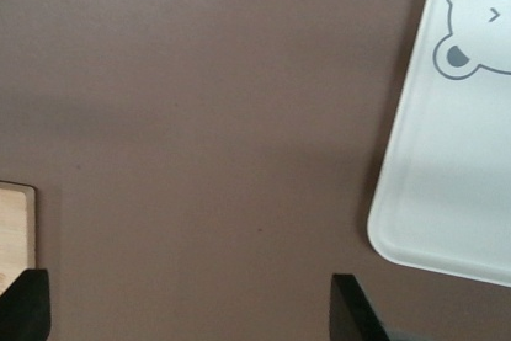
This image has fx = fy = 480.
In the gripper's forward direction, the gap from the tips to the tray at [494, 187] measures 21.1 cm.
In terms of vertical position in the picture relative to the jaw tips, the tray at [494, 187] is further up.
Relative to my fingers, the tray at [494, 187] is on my right.
